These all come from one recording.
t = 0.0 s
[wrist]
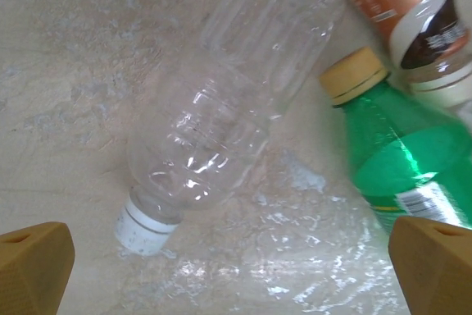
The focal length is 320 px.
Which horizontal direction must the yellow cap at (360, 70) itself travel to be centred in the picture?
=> Left
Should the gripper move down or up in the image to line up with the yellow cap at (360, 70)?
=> Up
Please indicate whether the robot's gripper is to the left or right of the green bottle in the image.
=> Left
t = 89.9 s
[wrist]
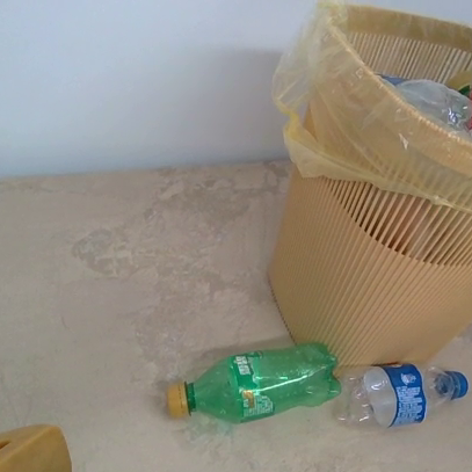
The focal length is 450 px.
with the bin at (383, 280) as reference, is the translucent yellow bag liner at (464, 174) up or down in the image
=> Up
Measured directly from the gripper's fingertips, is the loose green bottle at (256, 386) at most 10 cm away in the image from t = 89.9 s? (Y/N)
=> N
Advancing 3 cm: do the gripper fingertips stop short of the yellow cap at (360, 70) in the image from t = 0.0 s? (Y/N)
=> Y
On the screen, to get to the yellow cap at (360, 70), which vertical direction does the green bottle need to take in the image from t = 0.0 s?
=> Up
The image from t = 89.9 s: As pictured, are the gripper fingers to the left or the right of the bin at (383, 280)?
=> Left
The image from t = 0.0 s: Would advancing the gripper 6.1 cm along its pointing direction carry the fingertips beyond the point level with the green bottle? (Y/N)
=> Y
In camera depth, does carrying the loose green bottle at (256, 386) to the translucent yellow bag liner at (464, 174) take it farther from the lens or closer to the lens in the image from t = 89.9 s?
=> Closer
